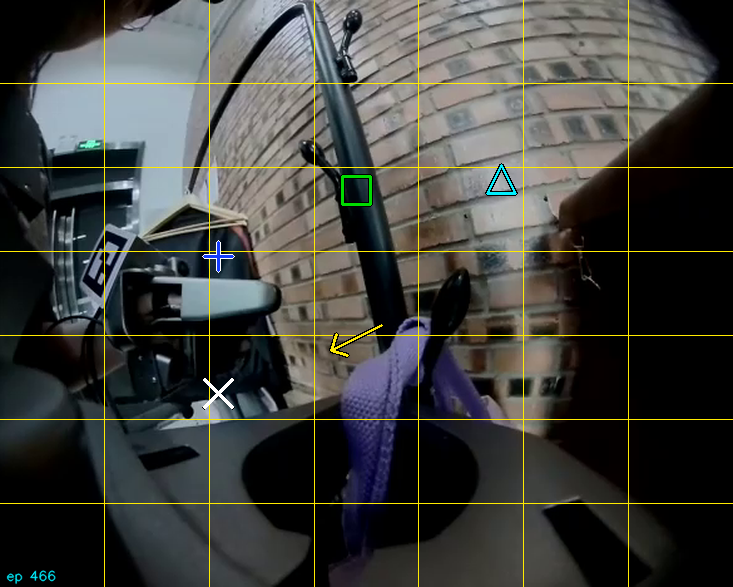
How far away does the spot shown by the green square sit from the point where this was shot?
11.9 centimeters
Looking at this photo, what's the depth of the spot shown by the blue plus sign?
60.1 centimeters
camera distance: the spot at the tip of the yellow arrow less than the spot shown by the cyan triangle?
nope
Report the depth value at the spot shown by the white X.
55.6 centimeters
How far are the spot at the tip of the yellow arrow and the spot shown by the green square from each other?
48.9 centimeters
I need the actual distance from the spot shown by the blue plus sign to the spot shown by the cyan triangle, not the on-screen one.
84.7 centimeters
